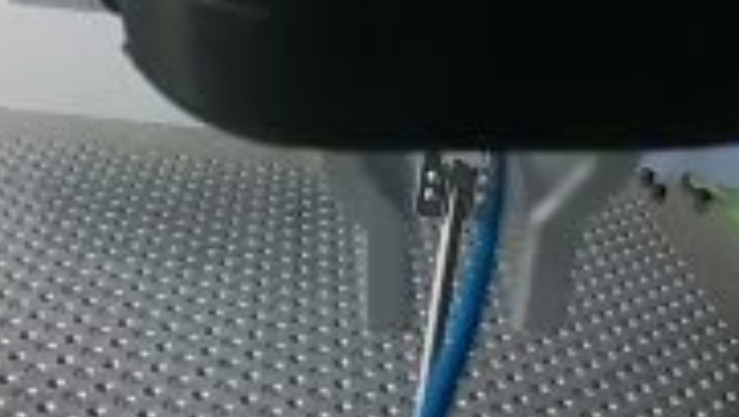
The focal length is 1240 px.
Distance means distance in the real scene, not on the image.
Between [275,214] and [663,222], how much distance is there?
0.249m

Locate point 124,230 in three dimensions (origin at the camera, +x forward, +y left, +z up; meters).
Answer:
(0.674, 0.133, -0.012)

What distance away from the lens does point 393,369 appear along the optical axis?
558mm

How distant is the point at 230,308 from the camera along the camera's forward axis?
598mm

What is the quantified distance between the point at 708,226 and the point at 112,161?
0.378 meters

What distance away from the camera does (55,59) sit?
4.235 feet

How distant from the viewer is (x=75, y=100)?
1307 mm

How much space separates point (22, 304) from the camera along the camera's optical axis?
0.577 meters

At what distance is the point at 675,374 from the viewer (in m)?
0.589

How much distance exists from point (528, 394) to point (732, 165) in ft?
1.817

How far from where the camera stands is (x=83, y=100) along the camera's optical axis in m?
1.307

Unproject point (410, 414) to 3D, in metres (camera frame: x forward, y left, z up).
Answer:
(0.522, -0.017, -0.087)

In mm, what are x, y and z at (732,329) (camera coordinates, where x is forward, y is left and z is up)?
(644, -189, -63)

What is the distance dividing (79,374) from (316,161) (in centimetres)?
32.3

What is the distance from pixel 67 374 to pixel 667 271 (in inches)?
14.01

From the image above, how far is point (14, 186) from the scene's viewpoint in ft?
2.343

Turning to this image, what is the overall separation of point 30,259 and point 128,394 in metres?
0.142

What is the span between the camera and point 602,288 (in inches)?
26.54
